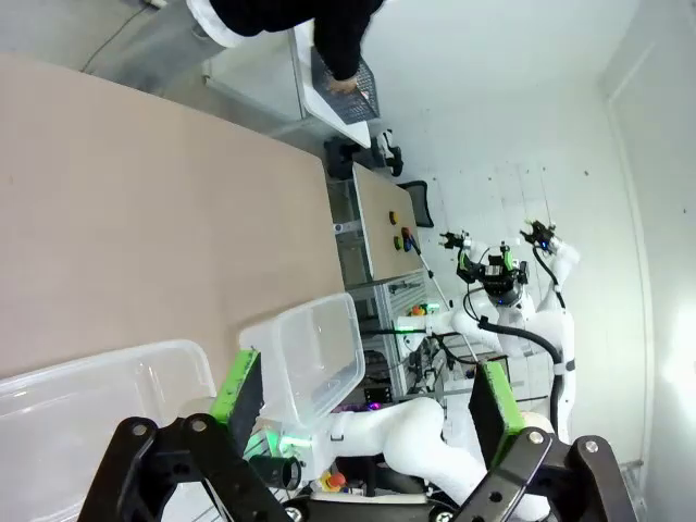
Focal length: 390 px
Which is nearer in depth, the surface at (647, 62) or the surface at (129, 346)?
surface at (129, 346)
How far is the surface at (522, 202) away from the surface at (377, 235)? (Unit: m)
1.93
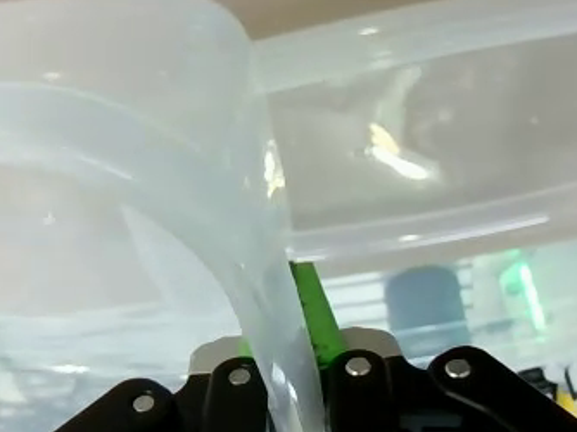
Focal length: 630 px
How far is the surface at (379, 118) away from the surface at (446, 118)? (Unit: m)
0.04
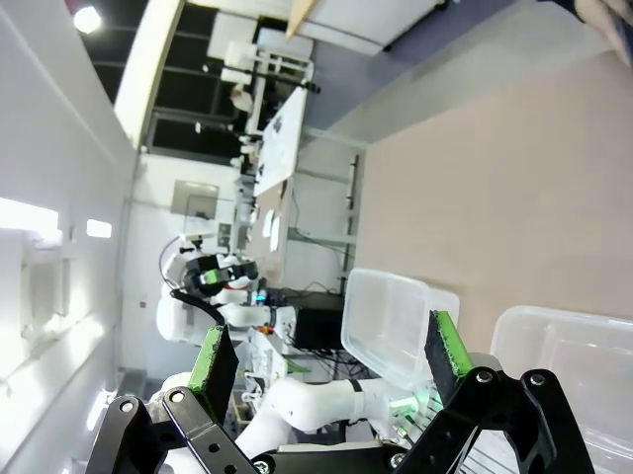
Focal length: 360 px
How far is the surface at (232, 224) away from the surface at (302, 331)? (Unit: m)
3.46
